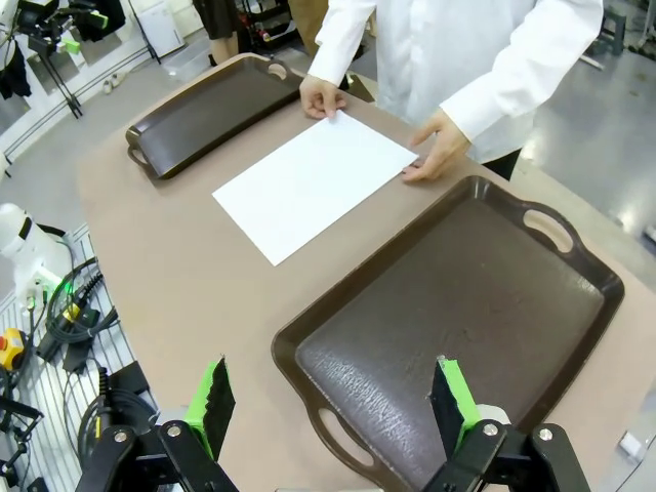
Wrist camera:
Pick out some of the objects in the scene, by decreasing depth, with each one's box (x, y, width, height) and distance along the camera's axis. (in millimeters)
brown serving tray: [126, 57, 176, 121]; 792 mm
brown serving tray: [272, 176, 352, 315]; 435 mm

